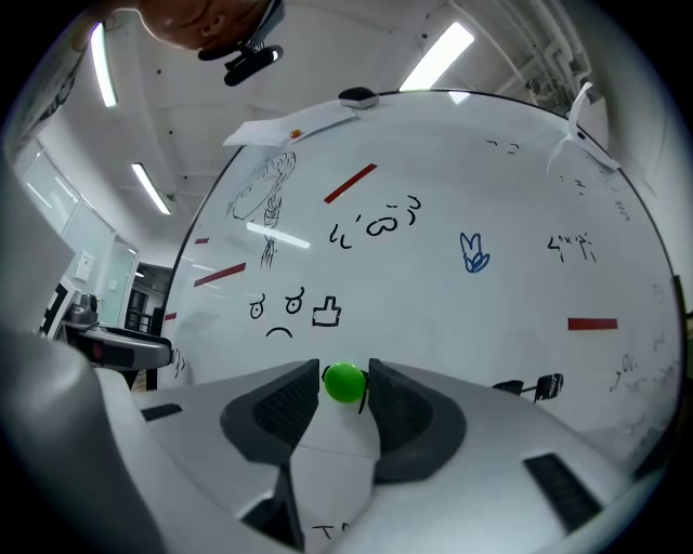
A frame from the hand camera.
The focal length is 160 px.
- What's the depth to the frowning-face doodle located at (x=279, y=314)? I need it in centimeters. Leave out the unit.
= 14.5
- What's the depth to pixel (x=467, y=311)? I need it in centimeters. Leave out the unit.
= 10.2
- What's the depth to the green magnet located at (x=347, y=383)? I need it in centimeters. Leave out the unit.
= 11.0
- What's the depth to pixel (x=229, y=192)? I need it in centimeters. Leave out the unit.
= 29.1
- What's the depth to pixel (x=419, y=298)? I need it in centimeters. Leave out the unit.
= 11.5
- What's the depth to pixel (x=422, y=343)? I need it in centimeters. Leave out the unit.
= 10.4
